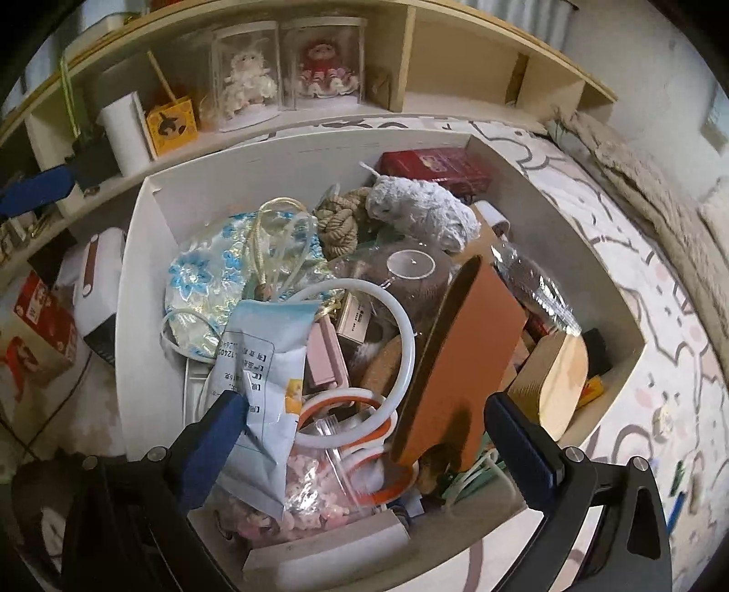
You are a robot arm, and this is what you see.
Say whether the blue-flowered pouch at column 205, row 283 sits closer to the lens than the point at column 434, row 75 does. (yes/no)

Yes

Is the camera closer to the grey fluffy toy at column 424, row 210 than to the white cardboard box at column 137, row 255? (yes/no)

No

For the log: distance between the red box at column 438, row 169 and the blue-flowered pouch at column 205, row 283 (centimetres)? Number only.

20.5

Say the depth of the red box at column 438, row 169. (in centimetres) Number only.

21.9

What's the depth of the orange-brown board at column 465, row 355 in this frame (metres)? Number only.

0.122

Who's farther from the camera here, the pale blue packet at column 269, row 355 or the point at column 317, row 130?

point at column 317, row 130

